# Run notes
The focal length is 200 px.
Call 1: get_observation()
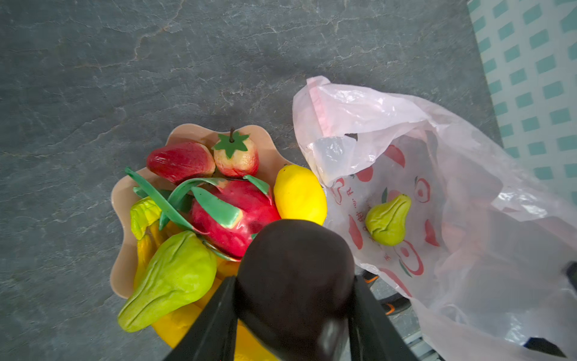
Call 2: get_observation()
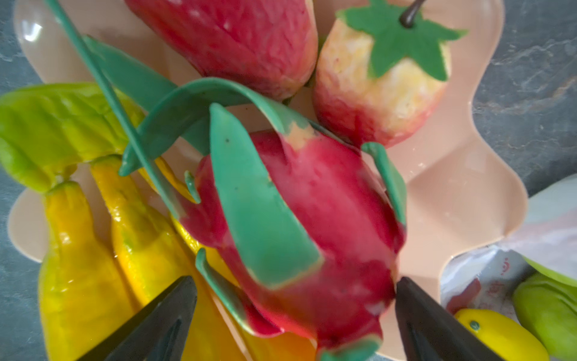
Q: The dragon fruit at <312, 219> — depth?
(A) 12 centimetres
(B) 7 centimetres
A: B
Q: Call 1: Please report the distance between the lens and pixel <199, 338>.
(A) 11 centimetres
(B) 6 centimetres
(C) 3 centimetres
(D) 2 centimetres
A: B
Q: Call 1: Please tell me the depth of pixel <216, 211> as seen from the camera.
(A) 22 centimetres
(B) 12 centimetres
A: A
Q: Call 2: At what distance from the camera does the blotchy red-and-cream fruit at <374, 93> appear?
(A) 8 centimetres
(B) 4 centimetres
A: A
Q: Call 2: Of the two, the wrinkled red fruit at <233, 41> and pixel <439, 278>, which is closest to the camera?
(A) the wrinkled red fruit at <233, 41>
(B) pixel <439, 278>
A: A
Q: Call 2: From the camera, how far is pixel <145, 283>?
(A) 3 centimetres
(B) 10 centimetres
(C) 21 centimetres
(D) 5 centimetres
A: B
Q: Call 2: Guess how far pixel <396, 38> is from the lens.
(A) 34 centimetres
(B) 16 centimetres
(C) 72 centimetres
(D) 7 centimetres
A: D
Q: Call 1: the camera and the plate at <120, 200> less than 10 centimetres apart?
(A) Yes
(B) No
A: B
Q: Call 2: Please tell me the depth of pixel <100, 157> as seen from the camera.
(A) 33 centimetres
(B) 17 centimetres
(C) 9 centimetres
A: C
